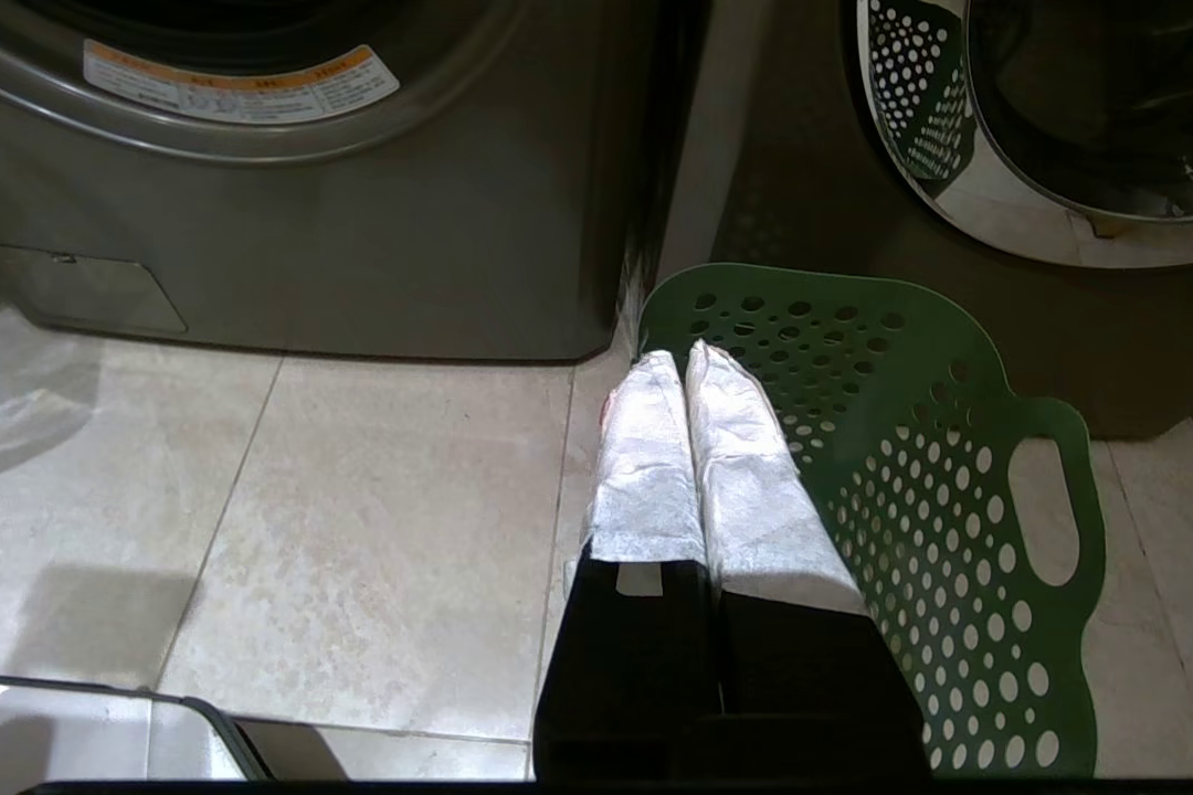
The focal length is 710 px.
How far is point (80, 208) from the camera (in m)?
0.623
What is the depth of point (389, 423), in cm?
78.3
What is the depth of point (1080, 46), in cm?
45.9
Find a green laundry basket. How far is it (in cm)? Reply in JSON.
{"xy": [873, 362], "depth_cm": 61.9}
